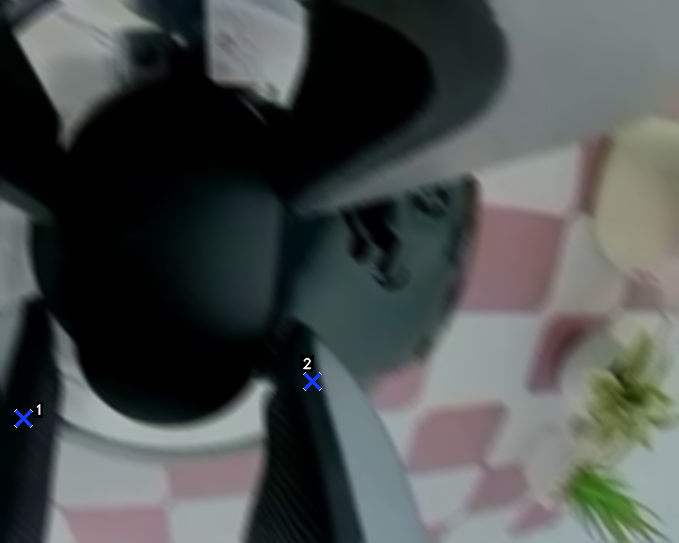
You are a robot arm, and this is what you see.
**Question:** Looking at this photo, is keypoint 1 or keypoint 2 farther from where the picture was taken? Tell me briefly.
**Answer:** Ranking keypoint 1 and keypoint 2 by depth, the farther comes out as keypoint 2.

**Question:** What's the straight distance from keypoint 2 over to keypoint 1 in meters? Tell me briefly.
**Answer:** The real-world distance between keypoint 2 and keypoint 1 is approximately 0.083 meters.

